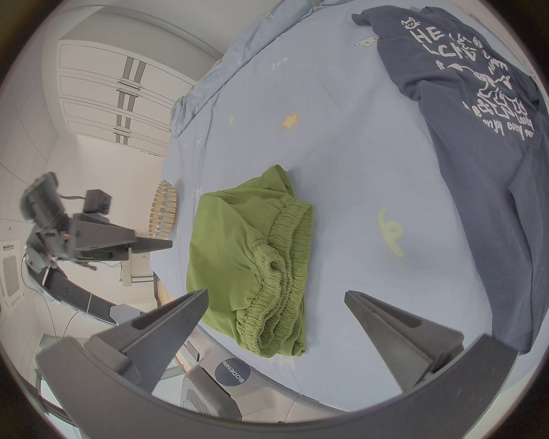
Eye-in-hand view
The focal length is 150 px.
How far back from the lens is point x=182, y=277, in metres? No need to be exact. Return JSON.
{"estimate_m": 0.44}

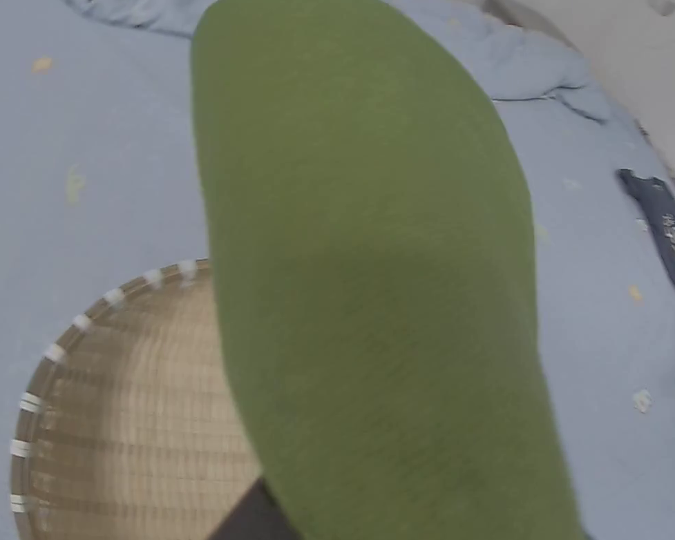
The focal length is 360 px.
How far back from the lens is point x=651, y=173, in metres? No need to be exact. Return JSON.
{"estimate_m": 0.78}

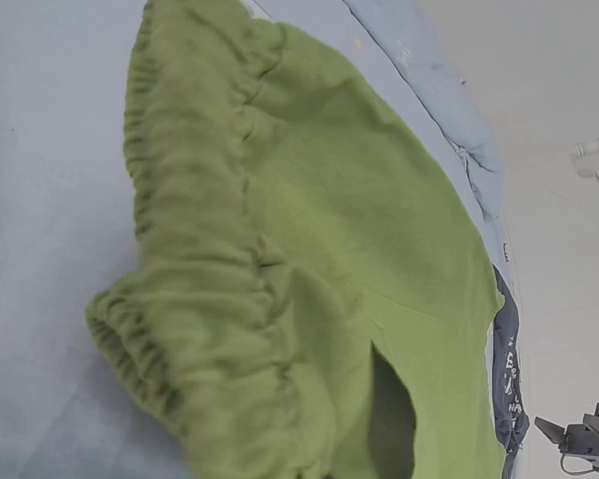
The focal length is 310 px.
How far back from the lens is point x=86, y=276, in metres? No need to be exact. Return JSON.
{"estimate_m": 0.07}

